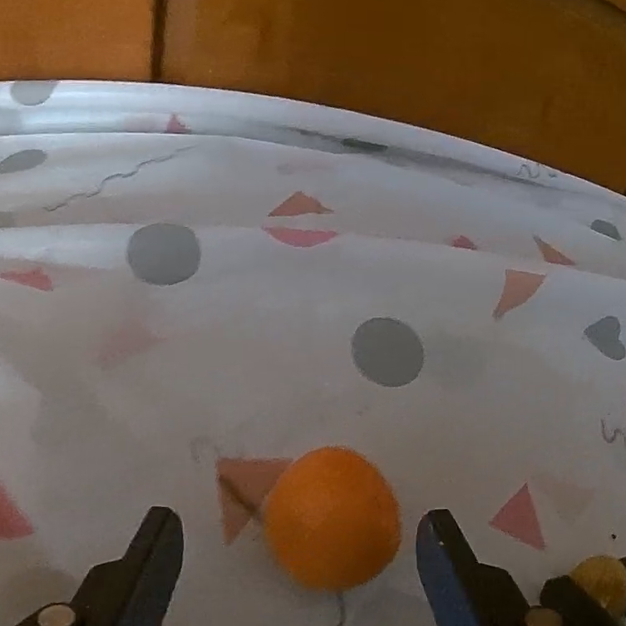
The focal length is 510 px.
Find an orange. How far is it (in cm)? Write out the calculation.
Location: (331, 517)
Edges: (277, 565), (385, 478)
Size in the image = sqrt((385 - 277)^2 + (565 - 478)^2) = 139 px
True size ≈ 3.8 cm
Depth = focal length * true size / size in the image = 510 * 3.8 / 139 = 13.9 cm
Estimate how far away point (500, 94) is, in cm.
29.2
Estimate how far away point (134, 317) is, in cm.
18.7
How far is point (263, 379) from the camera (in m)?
0.19
